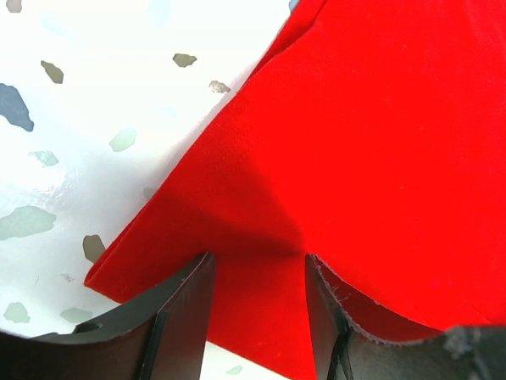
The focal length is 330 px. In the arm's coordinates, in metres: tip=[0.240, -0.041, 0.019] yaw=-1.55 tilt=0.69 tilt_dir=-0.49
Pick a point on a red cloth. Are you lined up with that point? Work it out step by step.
Red cloth: at (377, 148)
Going straight down, the gripper lands at: (251, 253)
Error right in the image ≈ 0.071 m
Error up in the image ≈ 0.048 m
Image right, in the arm's axes = (cos(yaw), sin(yaw)) = (cos(-1.55), sin(-1.55)) = (0.021, -1.000)
Image up, in the arm's axes = (-sin(yaw), cos(yaw)) = (1.000, 0.021)
Move = error right * image right + error up * image up = 0.071 * (0.021, -1.000) + 0.048 * (1.000, 0.021) = (0.049, -0.070) m
Target = tip + move = (0.240, -0.041) + (0.049, -0.070) = (0.289, -0.111) m
Length of the move = sqrt(0.049^2 + (-0.070)^2) = 0.085 m
Lined up (within 0.02 m)? 0.085 >= 0.02, so no
